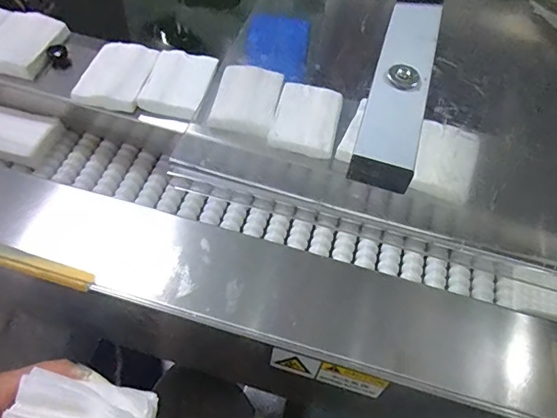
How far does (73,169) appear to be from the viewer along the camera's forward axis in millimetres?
571

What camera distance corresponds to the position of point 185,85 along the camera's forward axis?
22.52 inches

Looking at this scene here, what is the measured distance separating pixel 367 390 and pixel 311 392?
725 mm

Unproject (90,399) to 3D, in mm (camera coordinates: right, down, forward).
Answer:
(-141, 143, 350)

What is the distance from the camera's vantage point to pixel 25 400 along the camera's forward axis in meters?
0.342

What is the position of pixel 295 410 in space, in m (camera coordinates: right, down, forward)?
(0.040, 0.471, 1.093)

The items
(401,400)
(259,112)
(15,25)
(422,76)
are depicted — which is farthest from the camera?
(401,400)

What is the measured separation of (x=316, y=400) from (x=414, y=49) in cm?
98.7

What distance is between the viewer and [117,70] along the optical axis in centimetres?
56.2

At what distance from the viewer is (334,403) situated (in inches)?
42.98

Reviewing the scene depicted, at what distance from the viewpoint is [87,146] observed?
0.595 metres

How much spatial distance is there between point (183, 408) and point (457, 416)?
0.733 metres

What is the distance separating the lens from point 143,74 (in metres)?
0.563

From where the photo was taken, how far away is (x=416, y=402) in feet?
3.473

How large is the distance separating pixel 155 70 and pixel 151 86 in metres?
0.025

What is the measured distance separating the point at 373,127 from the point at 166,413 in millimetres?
452

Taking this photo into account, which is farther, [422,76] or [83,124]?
[83,124]

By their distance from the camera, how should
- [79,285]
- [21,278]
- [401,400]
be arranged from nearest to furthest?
1. [79,285]
2. [21,278]
3. [401,400]

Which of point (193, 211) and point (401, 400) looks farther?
point (401, 400)

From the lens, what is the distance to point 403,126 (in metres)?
0.239

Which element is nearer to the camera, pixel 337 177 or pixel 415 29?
pixel 415 29

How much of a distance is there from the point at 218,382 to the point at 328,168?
0.294 m

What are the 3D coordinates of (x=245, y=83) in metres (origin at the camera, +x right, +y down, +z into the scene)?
(-0.039, -0.148, 0.552)
